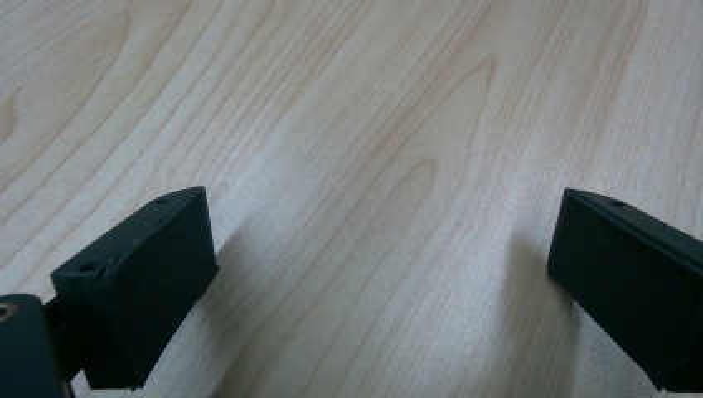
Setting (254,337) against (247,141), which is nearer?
(254,337)

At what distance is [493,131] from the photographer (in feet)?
0.379

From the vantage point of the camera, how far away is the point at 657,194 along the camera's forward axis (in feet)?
0.349

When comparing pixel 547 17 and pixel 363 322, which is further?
pixel 547 17

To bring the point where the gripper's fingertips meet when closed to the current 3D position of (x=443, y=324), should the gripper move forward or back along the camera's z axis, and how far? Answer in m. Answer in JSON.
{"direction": "back", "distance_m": 0.020}

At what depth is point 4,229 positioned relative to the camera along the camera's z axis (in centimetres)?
10.2

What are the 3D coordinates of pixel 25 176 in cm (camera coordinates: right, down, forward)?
(-9.9, -0.7, 10.9)

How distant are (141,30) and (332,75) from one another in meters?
0.076

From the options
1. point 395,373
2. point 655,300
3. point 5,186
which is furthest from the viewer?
point 5,186

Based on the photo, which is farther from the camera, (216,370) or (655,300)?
(216,370)

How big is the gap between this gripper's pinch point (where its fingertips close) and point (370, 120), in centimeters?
2.8

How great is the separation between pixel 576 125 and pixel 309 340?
0.106m

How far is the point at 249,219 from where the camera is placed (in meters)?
0.103

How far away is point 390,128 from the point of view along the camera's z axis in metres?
0.116

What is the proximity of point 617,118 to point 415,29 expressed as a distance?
76 millimetres

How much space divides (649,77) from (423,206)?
0.318 feet

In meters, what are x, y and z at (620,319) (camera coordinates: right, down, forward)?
(0.051, 0.023, 0.068)

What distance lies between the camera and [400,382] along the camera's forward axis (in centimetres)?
8.6

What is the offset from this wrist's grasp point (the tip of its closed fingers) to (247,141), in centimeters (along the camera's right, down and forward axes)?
(-4.3, -2.0, 0.2)

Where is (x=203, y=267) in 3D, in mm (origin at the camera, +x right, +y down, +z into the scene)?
(-34, 16, 82)

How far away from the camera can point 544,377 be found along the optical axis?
8.6 centimetres

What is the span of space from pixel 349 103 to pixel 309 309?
67 millimetres

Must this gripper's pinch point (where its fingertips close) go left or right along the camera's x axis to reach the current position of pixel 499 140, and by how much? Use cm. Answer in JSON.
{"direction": "right", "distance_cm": 3.7}

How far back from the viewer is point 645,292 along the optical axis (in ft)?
0.205

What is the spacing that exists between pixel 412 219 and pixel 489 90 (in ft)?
0.183

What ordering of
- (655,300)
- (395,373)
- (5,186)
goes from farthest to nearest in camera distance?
(5,186) → (395,373) → (655,300)

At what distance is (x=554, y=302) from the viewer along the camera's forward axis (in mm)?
93
